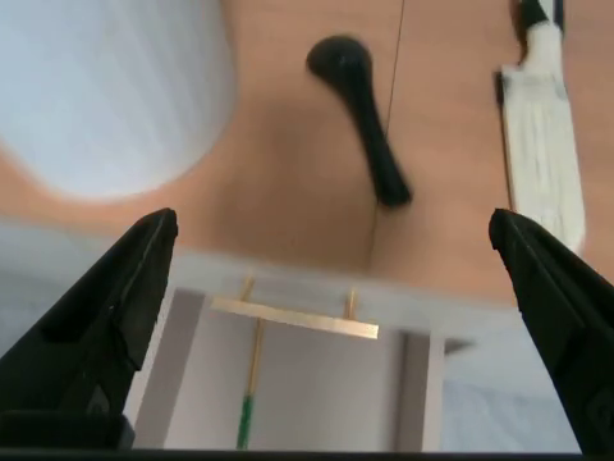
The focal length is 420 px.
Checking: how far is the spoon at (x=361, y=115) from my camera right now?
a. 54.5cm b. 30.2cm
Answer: b.
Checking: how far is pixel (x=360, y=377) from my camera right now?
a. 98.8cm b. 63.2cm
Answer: b.
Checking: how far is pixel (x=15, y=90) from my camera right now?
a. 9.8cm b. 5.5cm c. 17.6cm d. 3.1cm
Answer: c.
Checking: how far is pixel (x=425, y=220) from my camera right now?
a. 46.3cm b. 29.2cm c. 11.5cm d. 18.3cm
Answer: b.
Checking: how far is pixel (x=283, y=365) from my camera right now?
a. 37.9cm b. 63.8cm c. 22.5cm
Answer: b.
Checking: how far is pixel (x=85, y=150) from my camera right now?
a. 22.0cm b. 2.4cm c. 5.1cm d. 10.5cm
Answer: a.
